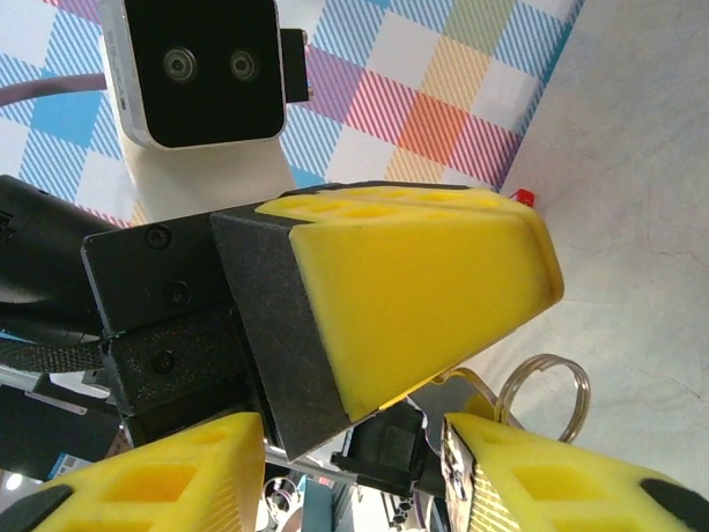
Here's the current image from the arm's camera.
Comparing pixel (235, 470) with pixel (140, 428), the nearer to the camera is pixel (235, 470).
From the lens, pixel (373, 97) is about 0.693 m away.
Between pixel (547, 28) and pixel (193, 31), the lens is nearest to pixel (193, 31).
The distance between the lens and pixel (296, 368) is 0.086 m.
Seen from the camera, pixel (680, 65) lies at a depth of 0.400 m.
